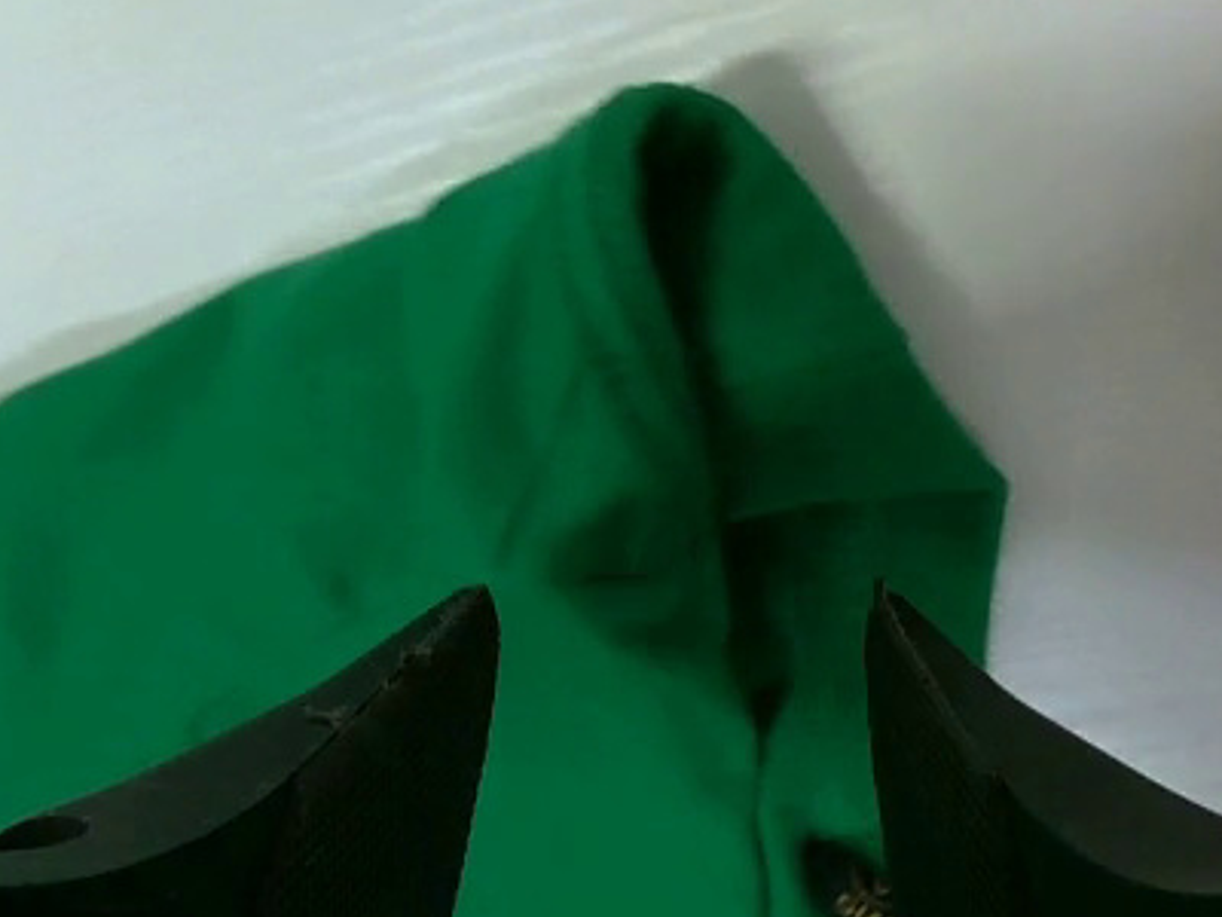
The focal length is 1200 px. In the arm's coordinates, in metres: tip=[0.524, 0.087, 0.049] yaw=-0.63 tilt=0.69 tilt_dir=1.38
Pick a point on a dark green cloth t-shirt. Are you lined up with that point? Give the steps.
Dark green cloth t-shirt: pixel (331, 505)
Spot straight below the gripper: (720, 578)
Error right in the picture ~ -0.064 m
Error up in the picture ~ 0.004 m
Picture right, in the arm's axes = (cos(yaw), sin(yaw)) = (cos(-0.63), sin(-0.63)) = (0.808, -0.589)
Picture up, in the arm's axes = (-sin(yaw), cos(yaw)) = (0.589, 0.808)
Move = error right * picture right + error up * picture up = -0.064 * (0.808, -0.589) + 0.004 * (0.589, 0.808) = (-0.049, 0.041) m
Target = tip + move = (0.524, 0.087) + (-0.049, 0.041) = (0.475, 0.128) m
Distance to move = sqrt((-0.049)**2 + 0.041**2) = 0.064 m
Lined up (within 0.02 m)? 0.064 >= 0.02, so no
